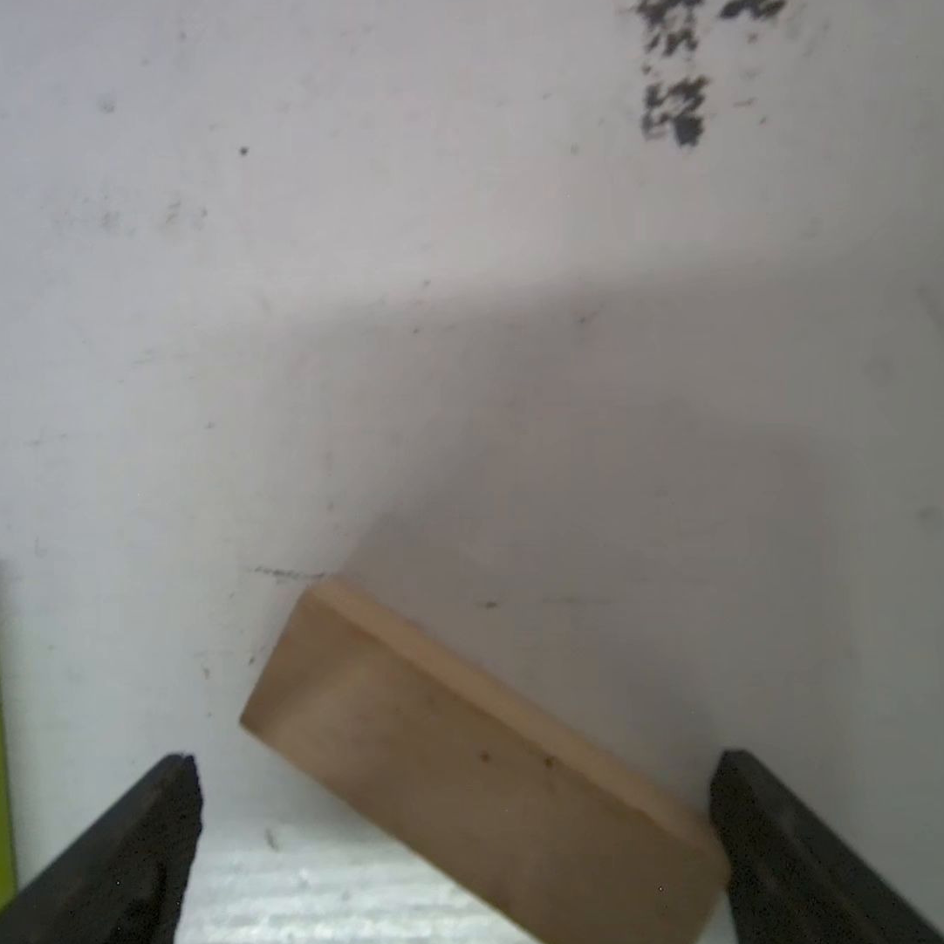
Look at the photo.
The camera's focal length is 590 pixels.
How far is the fingertip position from the ungripped wood block @ (483, 786)? [inches] Answer in a sentence.

Right now, the ungripped wood block @ (483, 786) is 0.3 in from the gripper tips.

